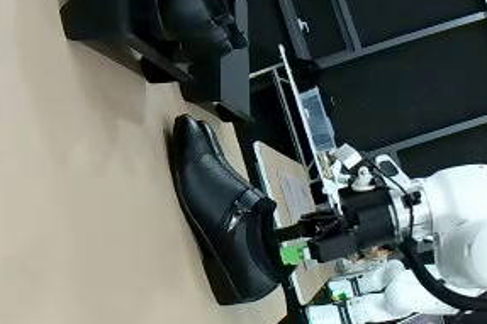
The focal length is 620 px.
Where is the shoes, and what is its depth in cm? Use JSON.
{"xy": [224, 216], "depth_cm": 79.5}
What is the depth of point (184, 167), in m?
0.80
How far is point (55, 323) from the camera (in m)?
0.43
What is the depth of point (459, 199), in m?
0.84
